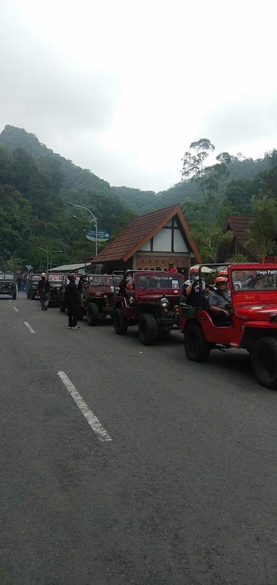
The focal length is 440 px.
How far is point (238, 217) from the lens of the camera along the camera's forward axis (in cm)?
2858

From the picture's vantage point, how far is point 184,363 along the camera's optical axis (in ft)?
26.6

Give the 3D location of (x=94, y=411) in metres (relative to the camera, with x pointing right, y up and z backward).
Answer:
(-0.52, -1.41, -5.17)

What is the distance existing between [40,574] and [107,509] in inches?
28.3

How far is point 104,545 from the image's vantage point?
2.62m

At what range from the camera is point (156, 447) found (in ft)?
13.5

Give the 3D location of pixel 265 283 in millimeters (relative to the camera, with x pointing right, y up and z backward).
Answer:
(2188, 162, -7535)

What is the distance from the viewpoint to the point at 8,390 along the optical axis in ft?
20.1

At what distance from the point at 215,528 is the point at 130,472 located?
99 centimetres

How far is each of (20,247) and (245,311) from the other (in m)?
55.3

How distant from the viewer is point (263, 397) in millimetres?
5793

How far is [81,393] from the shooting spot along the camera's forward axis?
593 centimetres

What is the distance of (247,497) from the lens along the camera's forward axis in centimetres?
319

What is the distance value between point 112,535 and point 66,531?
0.30 m

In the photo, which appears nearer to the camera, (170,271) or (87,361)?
(87,361)

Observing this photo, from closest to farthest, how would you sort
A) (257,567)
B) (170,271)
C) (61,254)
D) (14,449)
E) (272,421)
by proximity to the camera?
1. (257,567)
2. (14,449)
3. (272,421)
4. (170,271)
5. (61,254)

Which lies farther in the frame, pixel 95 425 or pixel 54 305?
pixel 54 305

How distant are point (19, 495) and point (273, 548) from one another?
1.80m

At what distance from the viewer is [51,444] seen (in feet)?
13.8

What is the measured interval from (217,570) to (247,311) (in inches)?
183

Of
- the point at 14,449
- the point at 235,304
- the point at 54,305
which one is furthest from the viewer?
the point at 54,305

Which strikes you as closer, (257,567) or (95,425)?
(257,567)

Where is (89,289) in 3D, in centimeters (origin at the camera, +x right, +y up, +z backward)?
(-167, 10, -1492)
